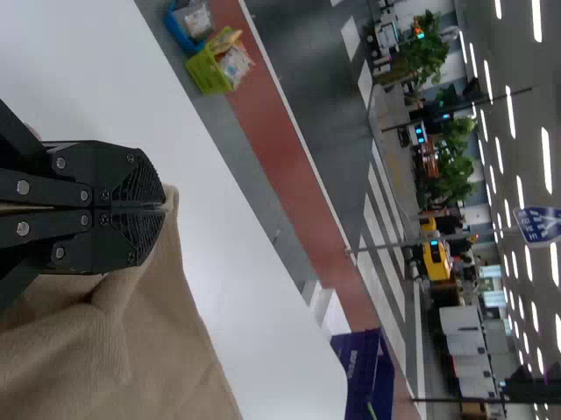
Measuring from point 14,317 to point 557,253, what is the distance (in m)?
7.677

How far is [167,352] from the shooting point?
1.113 feet

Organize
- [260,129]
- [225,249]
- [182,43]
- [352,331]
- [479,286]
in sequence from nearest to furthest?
[225,249]
[182,43]
[260,129]
[352,331]
[479,286]

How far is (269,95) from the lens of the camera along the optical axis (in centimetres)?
271.6

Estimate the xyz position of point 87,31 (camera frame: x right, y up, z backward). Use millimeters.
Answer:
(-194, 176, -343)

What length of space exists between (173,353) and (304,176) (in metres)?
2.738

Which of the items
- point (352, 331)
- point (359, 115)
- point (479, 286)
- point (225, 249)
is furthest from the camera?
point (479, 286)

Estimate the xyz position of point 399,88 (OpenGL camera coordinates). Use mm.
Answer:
(3030, 3001, -8701)

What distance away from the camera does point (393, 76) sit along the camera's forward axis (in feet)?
26.183

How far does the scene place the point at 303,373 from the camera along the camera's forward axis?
59.5 centimetres

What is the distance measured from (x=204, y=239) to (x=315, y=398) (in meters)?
0.386

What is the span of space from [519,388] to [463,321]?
3.512 m

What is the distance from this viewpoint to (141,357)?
1.041ft

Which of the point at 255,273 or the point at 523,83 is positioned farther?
the point at 523,83

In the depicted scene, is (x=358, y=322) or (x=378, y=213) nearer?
(x=358, y=322)

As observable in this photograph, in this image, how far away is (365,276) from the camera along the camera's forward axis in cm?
409.2

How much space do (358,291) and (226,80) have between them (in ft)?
9.115

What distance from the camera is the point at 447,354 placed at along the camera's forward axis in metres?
7.712

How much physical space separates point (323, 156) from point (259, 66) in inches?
49.87

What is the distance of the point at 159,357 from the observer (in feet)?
1.090

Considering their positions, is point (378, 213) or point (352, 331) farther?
point (378, 213)

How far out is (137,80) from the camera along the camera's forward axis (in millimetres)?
390

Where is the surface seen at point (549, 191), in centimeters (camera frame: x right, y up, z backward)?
(483.0, 27.8, -611.0)
